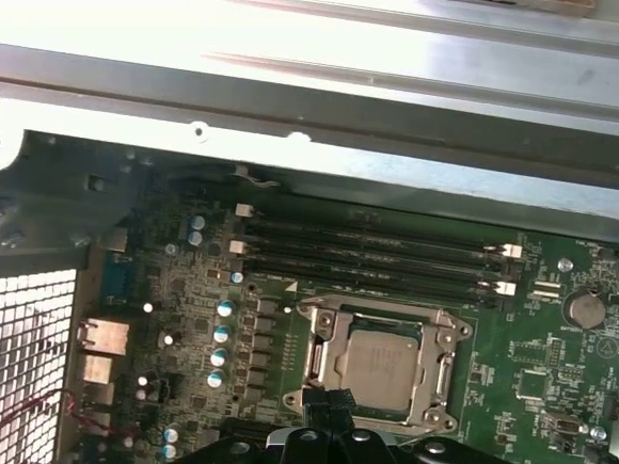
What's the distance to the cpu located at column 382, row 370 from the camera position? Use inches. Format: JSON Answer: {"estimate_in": 9.5}
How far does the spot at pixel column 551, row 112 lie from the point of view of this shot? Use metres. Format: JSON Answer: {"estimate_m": 0.276}
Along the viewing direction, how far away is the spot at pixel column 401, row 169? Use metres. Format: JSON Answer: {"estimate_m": 0.099}
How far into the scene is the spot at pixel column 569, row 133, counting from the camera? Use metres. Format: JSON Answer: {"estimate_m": 0.098}
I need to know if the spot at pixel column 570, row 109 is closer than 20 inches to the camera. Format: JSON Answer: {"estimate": true}
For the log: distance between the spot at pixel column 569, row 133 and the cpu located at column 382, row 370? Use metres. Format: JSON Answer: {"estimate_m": 0.177}
